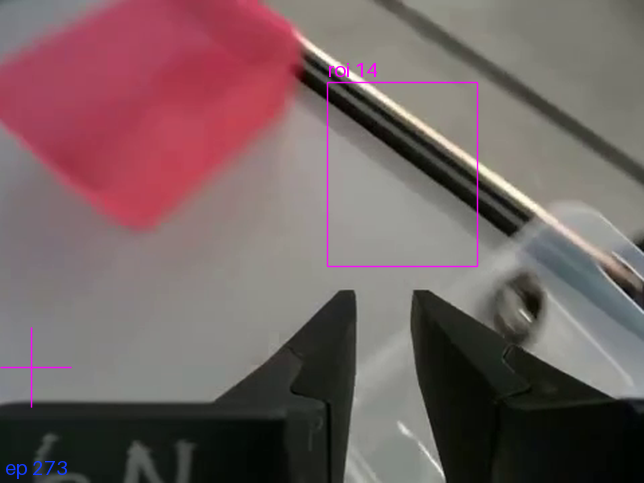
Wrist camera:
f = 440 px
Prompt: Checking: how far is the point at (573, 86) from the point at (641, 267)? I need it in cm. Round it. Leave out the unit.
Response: 140

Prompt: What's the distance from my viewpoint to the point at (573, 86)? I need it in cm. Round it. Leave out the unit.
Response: 138

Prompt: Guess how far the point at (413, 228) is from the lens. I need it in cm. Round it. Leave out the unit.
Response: 33

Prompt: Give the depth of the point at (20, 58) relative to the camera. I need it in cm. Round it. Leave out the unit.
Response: 29

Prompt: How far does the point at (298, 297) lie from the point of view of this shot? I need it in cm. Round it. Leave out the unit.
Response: 31

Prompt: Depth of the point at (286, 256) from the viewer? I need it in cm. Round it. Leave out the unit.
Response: 32

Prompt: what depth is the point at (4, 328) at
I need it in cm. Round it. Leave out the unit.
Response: 29

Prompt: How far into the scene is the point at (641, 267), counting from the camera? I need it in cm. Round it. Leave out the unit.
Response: 25

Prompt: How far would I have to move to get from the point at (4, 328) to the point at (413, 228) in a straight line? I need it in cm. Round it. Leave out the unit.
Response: 28

